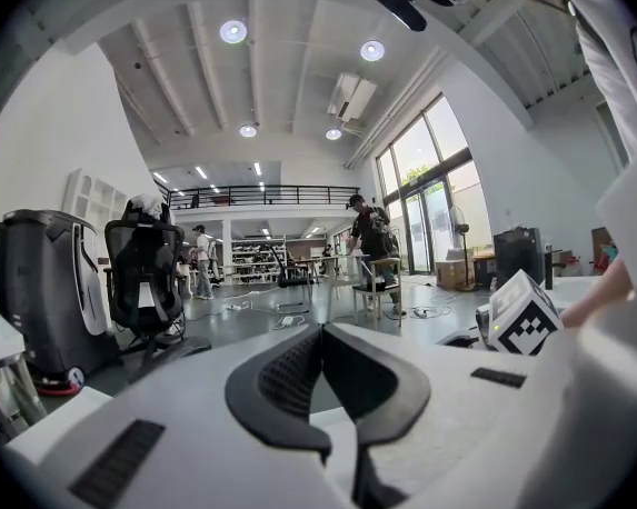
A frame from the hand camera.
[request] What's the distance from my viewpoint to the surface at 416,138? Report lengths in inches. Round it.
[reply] ~154 inches.
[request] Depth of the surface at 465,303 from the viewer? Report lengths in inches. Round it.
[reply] ~71 inches.
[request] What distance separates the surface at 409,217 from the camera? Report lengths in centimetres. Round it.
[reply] ~485 centimetres.
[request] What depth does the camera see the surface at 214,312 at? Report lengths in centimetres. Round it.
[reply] ~238 centimetres.
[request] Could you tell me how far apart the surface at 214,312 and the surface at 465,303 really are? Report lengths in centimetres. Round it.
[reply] ~371 centimetres.
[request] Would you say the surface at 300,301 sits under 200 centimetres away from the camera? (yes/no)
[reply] No.
